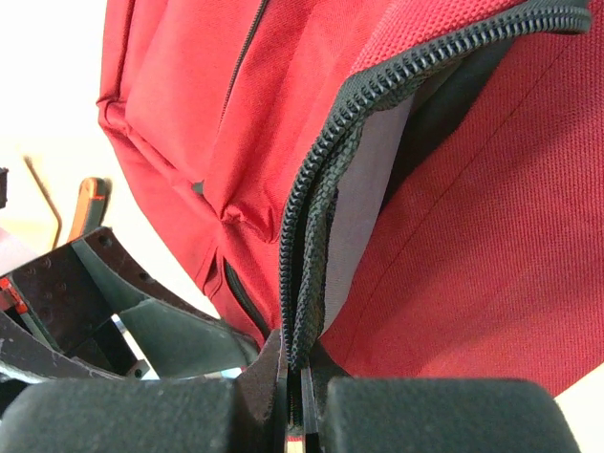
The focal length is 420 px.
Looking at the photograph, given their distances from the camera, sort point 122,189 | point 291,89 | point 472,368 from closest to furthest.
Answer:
point 472,368
point 291,89
point 122,189

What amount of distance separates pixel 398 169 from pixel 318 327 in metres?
0.10

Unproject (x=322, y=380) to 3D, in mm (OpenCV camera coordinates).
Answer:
(4, 34, 89)

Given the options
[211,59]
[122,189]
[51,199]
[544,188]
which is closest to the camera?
[544,188]

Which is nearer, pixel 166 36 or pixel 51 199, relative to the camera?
pixel 166 36

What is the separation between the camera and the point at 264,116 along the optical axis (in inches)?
10.08

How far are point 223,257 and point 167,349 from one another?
0.262 ft

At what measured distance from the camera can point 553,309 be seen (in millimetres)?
164

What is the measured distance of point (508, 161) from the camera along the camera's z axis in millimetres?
161

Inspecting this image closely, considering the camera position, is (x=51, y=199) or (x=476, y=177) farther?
(x=51, y=199)

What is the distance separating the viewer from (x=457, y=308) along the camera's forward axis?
184 millimetres

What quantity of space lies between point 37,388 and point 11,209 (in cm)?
60.0

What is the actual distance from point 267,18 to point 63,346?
0.21 m

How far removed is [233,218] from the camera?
0.920 feet

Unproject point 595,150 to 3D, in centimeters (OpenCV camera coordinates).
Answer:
(10.2, -2.6, 14.2)

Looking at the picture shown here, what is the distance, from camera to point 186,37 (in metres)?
0.29

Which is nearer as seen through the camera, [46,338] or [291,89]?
[46,338]

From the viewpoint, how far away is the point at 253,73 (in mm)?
246

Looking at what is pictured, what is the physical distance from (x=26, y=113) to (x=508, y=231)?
2.336 ft

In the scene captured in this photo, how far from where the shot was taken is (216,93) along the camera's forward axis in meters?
0.29

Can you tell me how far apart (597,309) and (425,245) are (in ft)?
0.23

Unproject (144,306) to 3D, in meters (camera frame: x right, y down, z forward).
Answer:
(-0.087, 0.044, 0.229)

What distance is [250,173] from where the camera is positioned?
27.2 cm
